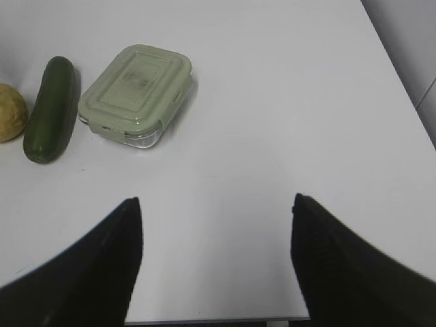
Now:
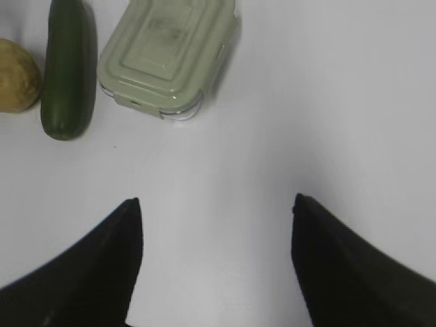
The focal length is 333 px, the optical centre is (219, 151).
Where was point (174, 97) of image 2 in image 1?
[137, 123]
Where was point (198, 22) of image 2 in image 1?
[162, 75]
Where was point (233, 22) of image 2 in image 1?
[189, 78]
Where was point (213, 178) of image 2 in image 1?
[167, 195]
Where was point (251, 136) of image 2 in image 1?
[200, 164]
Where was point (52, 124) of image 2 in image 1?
[32, 146]
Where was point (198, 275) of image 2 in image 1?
[146, 276]
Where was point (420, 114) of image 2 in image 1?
[333, 151]
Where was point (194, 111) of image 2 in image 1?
[155, 140]
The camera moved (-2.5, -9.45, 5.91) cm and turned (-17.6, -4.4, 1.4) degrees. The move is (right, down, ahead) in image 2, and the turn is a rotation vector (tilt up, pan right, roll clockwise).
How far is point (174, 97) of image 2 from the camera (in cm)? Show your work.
Same point in image 1: (137, 123)
Lens distortion: small
With the camera's turn undone = (137, 123) rotated by (17.6, 4.4, -1.4) degrees = (157, 17)
Disparity in y = 17 − 97 = -80 px
Pixels from centre = 17 − 151 = -134 px
Depth = (focal length × move down − pixels from centre × move ahead) / disparity = (333 × (-9.45) − (-134) × 5.91) / (-80) = (-3146.85 − (-791.94)) / (-80) = -2354.91 / (-80) = 29.4 cm
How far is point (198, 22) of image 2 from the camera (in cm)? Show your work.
Same point in image 1: (162, 75)
Lens distortion: small
With the camera's turn undone = (162, 75) rotated by (17.6, 4.4, -1.4) degrees = (179, -42)
Disparity in y = -42 − 22 = -64 px
Pixels from centre = -42 − 151 = -193 px
Depth = (focal length × move down − pixels from centre × move ahead) / disparity = (333 × (-9.45) − (-193) × 5.91) / (-64) = (-3146.85 − (-1140.63)) / (-64) = -2006.22 / (-64) = 31.3 cm
